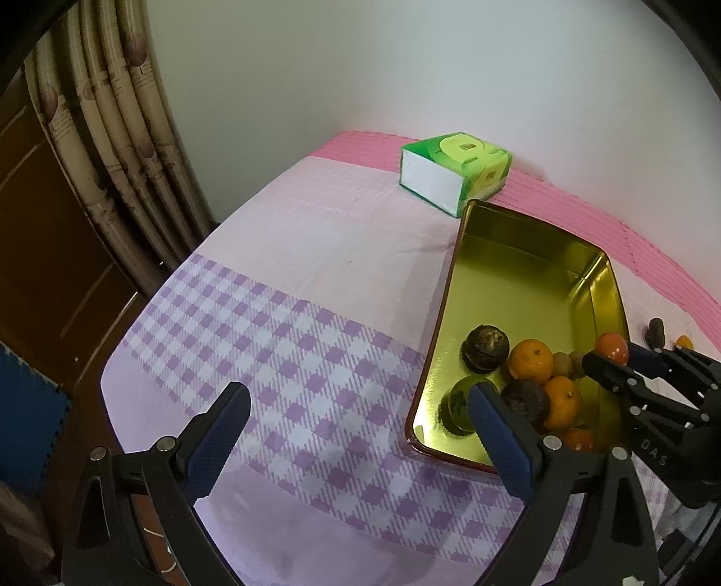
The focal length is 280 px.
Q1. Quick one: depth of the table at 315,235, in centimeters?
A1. 29.1 centimeters

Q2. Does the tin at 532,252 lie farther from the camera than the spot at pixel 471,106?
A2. no

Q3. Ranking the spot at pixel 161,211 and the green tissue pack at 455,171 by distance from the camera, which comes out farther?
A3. the spot at pixel 161,211

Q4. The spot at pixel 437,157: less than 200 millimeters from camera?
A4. no

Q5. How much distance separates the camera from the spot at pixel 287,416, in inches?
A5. 7.2 inches

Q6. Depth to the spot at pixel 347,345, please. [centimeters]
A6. 21.4 centimeters

